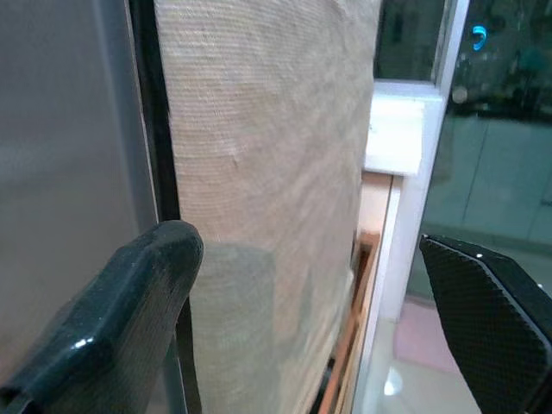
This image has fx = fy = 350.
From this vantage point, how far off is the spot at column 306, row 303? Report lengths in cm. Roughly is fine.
25 cm

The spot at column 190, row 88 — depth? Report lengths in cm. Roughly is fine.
12 cm

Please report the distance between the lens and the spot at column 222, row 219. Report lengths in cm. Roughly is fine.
14 cm

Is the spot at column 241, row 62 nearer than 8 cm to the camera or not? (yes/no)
no

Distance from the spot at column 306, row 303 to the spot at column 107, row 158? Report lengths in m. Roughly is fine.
0.17 m

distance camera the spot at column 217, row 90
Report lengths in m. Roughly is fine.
0.12 m

